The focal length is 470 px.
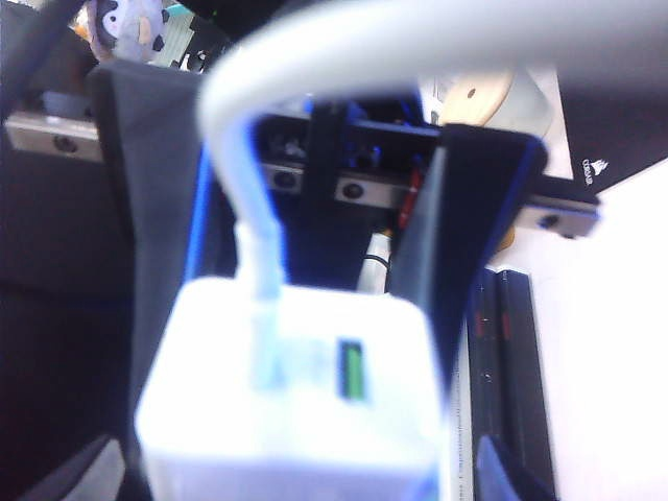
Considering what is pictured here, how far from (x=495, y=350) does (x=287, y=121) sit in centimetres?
30.6

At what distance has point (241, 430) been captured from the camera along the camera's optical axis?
0.071m

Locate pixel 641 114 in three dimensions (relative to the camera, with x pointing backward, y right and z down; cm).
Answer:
(-40.2, 25.2, -11.6)

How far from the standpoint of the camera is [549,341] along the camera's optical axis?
1.298 feet

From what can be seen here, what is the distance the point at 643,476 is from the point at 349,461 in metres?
0.315

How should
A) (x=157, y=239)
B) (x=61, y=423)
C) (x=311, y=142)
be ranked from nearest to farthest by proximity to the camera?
1. (x=157, y=239)
2. (x=311, y=142)
3. (x=61, y=423)

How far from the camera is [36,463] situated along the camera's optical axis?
0.268 metres

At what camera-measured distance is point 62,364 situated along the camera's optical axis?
0.294 m

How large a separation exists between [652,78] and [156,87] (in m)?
0.443

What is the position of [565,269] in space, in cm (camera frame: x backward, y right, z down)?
(-41.0, 19.2, 1.6)

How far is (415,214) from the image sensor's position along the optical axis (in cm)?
12.1

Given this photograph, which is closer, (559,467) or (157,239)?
(157,239)

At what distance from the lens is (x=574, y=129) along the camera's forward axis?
457 mm

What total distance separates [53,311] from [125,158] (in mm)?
242

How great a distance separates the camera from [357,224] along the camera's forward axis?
0.548 feet

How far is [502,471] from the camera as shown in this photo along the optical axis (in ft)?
0.291

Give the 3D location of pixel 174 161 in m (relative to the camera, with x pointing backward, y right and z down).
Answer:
(-0.109, -0.039, -0.021)

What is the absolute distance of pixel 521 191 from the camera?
121 mm

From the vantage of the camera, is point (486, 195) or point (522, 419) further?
point (522, 419)

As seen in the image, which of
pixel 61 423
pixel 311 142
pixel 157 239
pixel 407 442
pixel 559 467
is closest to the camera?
pixel 407 442

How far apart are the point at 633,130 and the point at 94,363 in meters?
0.450

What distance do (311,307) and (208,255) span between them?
36 mm

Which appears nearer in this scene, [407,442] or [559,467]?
[407,442]
